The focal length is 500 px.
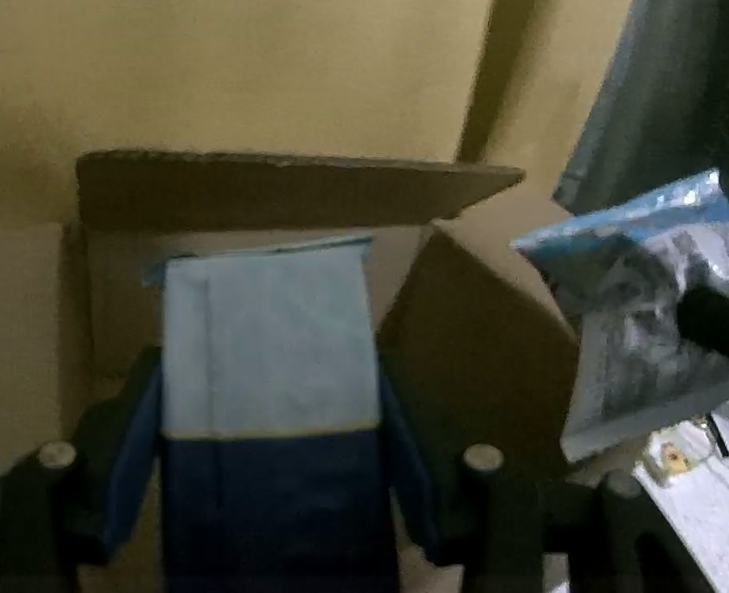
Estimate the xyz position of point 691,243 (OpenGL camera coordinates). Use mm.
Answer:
(123, 15, -153)

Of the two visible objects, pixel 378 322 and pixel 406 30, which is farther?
pixel 378 322

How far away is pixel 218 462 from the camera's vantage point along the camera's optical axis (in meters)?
0.093

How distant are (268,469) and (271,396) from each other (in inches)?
0.61

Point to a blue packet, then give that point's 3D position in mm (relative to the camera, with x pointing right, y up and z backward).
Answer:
(270,348), at (-20, -11, -106)

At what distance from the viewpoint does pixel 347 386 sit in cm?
10.3

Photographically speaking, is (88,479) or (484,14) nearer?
(88,479)

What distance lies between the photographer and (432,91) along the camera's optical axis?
1.041 ft

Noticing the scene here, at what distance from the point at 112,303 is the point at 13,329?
119 mm

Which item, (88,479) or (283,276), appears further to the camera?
(283,276)

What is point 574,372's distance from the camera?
28.3cm

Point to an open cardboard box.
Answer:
[270,236]

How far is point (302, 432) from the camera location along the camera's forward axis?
0.098 meters

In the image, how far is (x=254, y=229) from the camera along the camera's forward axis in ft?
1.007

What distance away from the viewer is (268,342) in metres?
0.106

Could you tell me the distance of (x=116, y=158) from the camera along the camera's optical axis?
16.9 centimetres

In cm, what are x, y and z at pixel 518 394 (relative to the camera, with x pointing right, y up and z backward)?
(10.5, -6.6, -31.8)

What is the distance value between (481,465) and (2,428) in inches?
5.74

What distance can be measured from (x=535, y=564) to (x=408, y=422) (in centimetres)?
4.1
